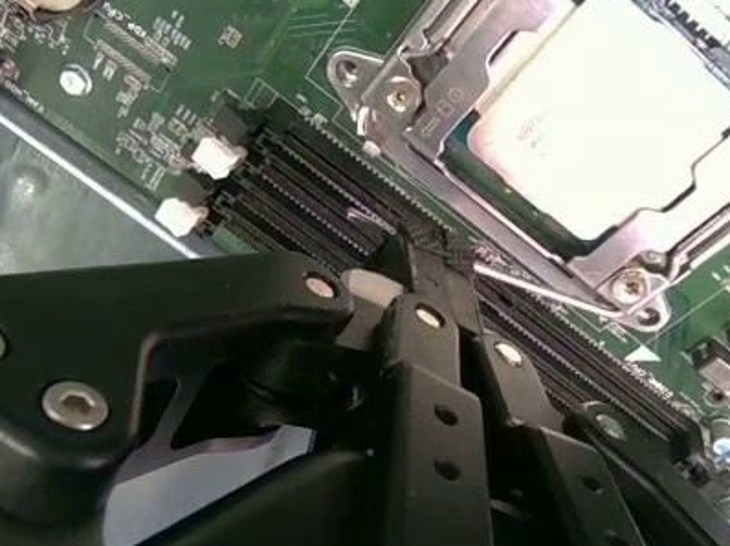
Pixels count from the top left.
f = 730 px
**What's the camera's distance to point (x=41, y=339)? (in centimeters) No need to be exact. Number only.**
8

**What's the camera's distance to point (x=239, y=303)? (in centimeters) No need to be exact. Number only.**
10

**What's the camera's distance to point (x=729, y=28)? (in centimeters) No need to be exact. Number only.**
14

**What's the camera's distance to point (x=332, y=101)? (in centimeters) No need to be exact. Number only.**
17

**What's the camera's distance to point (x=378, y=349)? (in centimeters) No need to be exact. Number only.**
11

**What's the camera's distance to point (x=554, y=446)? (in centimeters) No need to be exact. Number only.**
10

